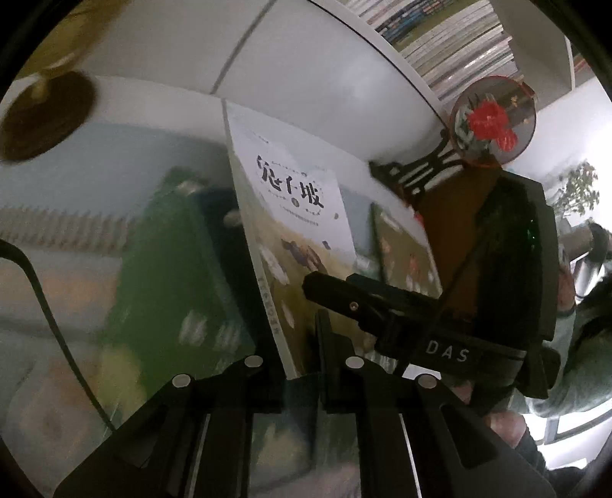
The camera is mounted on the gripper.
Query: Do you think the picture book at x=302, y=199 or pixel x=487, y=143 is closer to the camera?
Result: picture book at x=302, y=199
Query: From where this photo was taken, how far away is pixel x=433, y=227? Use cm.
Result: 49.3
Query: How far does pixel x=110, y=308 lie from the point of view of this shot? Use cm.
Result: 10.9
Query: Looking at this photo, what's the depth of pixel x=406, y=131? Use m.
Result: 0.337
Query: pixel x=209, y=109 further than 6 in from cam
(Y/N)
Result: Y.
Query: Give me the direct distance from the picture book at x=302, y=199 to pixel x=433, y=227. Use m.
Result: 0.415
